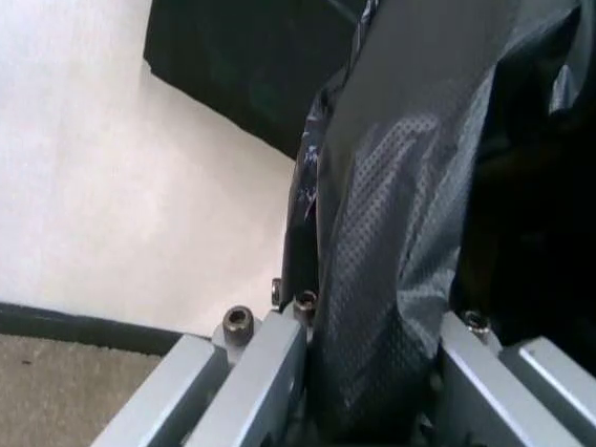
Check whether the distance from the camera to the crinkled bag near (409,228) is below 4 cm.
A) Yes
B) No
B
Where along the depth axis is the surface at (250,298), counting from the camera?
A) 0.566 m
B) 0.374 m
A
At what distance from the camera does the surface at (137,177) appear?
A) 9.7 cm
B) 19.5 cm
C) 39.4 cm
C
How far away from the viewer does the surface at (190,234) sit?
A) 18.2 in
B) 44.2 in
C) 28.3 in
A
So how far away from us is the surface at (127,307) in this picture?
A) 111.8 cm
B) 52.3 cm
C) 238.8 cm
B
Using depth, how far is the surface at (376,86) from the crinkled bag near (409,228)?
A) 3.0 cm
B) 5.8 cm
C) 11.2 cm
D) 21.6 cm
A
